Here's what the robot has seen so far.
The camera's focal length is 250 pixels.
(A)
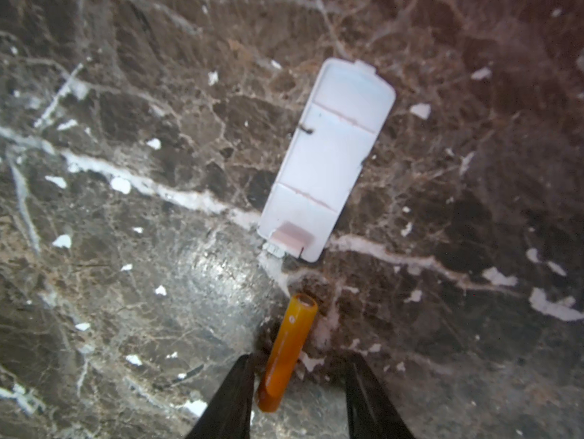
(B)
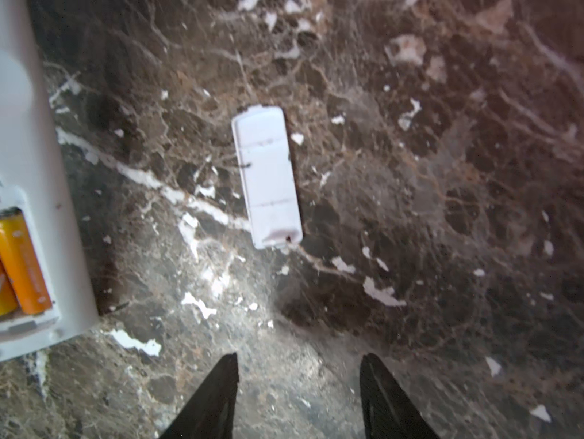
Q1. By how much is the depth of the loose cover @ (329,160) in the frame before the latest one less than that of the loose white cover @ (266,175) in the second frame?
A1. 33 mm

